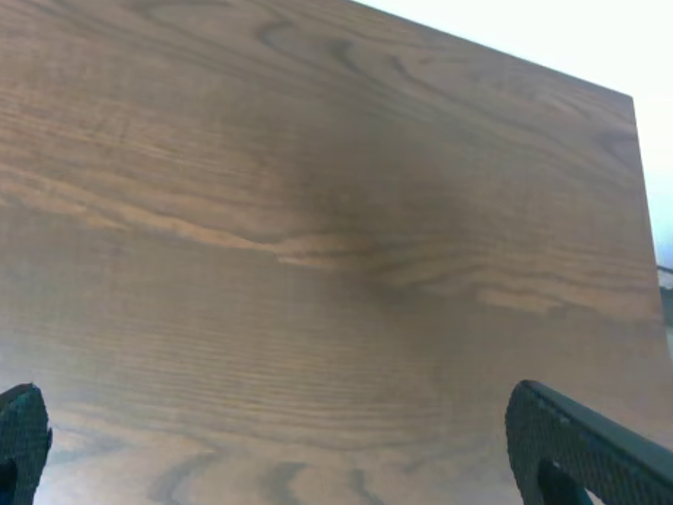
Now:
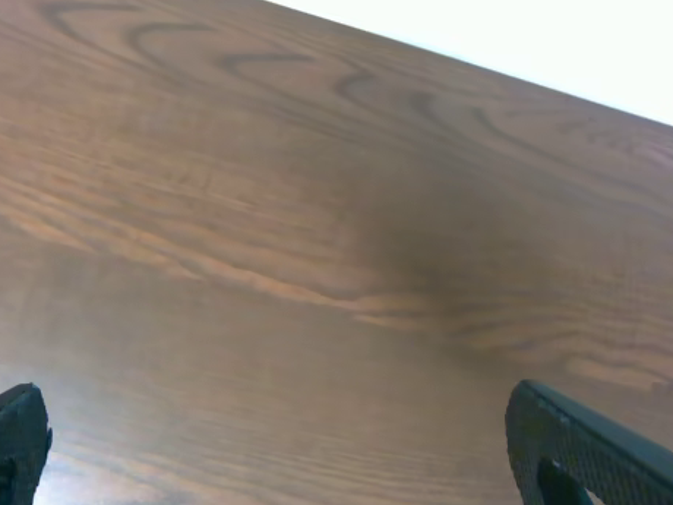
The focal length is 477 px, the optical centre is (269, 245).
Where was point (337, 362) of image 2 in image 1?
[263, 303]
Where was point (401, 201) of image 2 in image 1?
[321, 146]
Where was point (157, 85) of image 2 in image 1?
[65, 29]
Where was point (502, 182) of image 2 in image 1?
[417, 127]
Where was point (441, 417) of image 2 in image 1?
[363, 349]
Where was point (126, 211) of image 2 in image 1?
[38, 161]
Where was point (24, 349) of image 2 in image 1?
out of view
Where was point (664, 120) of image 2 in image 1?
[561, 69]
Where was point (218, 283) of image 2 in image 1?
[140, 231]
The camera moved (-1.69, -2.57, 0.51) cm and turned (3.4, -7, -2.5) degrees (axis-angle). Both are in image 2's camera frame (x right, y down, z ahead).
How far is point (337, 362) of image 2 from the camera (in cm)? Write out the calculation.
Match in image 1: (263, 303)
Lens distortion: small
With the camera's turn undone = (263, 303) rotated by (-3.4, 7, 2.5) degrees = (319, 333)
Disparity in y = 333 − 362 = -29 px
Pixels from centre = 333 − 245 = 88 px
Depth = (focal length × move down − pixels from centre × move ahead) / disparity = (477 × (-2.57) − 88 × 0.51) / (-29) = (-1225.89 − 44.88) / (-29) = -1270.77 / (-29) = 43.8 cm
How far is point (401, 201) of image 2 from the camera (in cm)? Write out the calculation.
Match in image 1: (321, 146)
Lens distortion: small
With the camera's turn undone = (321, 146) rotated by (-3.4, 7, 2.5) degrees = (384, 177)
Disparity in y = 177 − 201 = -24 px
Pixels from centre = 177 − 245 = -68 px
Depth = (focal length × move down − pixels from centre × move ahead) / disparity = (477 × (-2.57) − (-68) × 0.51) / (-24) = (-1225.89 − (-34.68)) / (-24) = -1191.21 / (-24) = 49.6 cm
